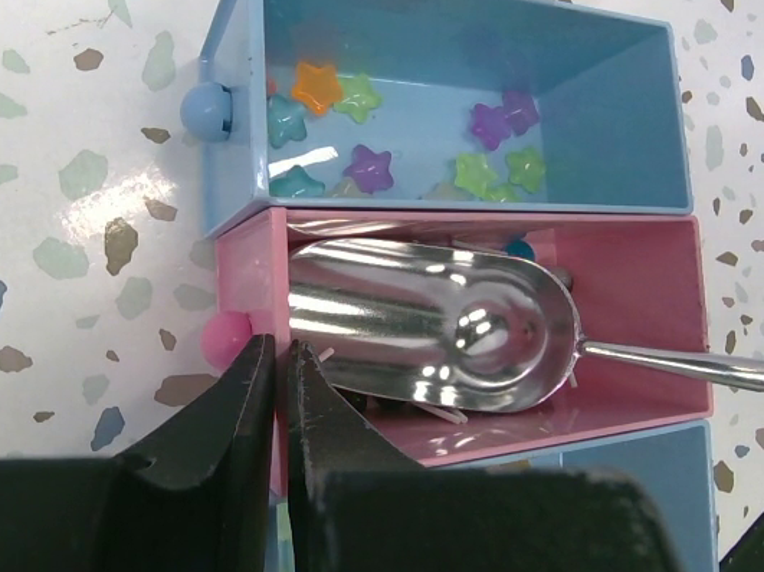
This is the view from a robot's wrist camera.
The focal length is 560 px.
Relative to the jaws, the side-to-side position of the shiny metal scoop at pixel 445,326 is 5.6 cm right.
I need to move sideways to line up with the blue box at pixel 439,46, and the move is 5.9 cm right.
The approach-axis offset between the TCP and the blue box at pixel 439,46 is 12.8 cm.
